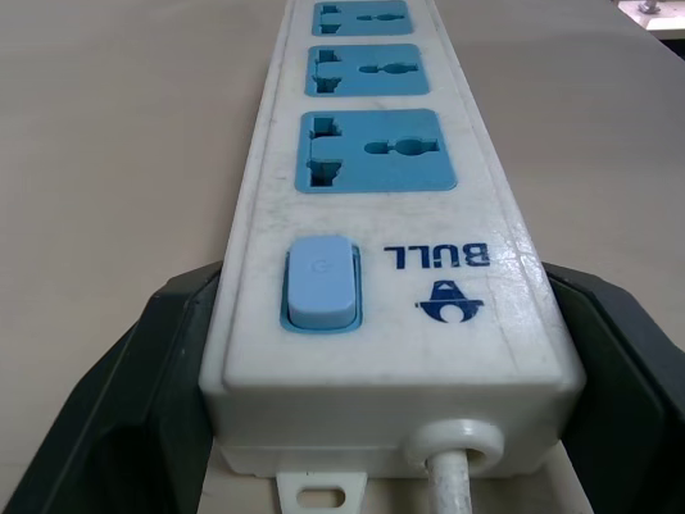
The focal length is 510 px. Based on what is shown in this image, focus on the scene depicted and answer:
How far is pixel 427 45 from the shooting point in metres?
0.151

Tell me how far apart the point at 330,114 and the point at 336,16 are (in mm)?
69

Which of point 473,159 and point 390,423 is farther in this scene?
point 473,159

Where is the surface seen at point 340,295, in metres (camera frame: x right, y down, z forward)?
(0.000, 0.006, 0.077)

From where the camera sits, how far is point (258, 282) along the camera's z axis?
83 millimetres

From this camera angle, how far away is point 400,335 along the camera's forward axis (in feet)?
0.251

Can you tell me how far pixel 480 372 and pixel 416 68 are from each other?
97 mm

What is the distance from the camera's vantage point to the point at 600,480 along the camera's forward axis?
72 mm

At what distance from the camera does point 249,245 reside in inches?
3.52

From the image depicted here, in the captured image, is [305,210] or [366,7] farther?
[366,7]

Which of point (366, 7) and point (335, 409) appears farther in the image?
point (366, 7)

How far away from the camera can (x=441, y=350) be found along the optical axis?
75 millimetres

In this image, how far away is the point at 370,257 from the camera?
87 mm

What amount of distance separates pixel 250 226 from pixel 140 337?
3.1 cm

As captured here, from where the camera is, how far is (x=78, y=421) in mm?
60

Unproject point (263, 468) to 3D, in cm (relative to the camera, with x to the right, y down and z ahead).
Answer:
(-1.4, 3.7, 8.9)

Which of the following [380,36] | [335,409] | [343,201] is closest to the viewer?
[335,409]

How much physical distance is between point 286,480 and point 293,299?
0.118ft

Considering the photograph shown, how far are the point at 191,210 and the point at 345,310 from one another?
84mm

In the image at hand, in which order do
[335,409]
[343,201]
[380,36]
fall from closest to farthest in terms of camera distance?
1. [335,409]
2. [343,201]
3. [380,36]

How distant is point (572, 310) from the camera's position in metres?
0.079

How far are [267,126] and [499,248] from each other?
63 mm

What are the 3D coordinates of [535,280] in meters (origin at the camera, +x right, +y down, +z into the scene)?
(0.031, 0.004, 0.083)
